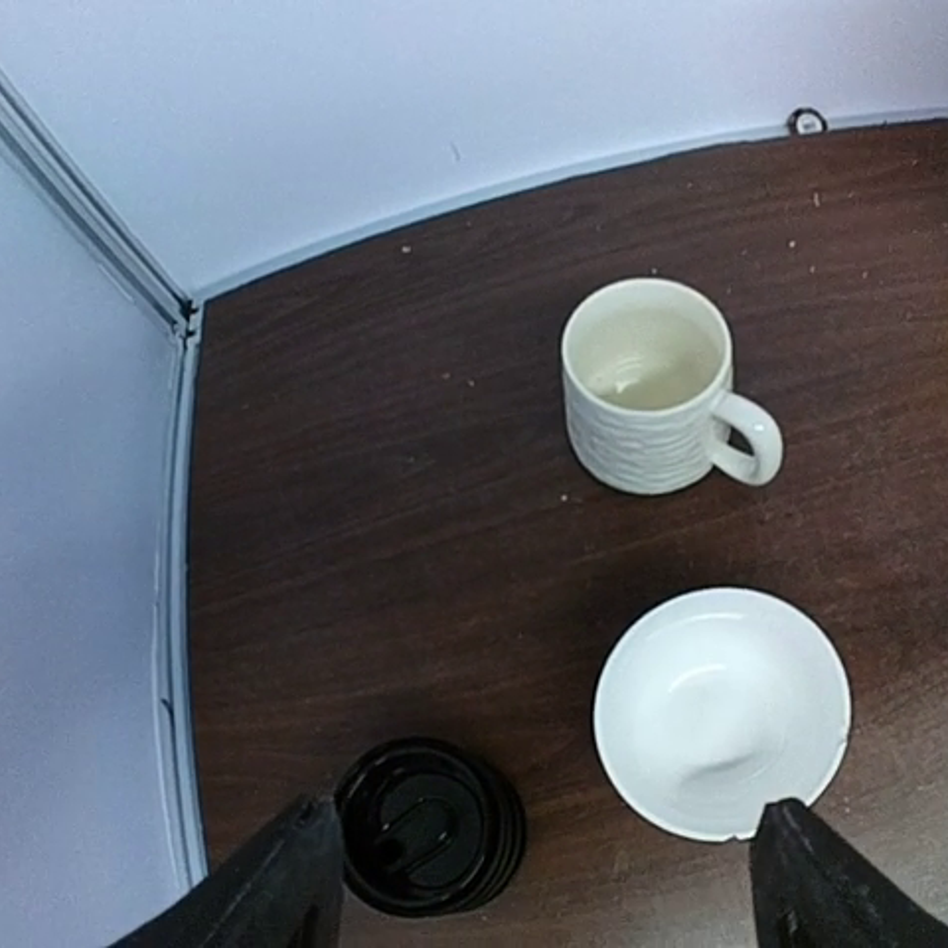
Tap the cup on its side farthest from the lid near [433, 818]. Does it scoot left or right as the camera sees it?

left

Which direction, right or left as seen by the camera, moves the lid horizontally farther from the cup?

left

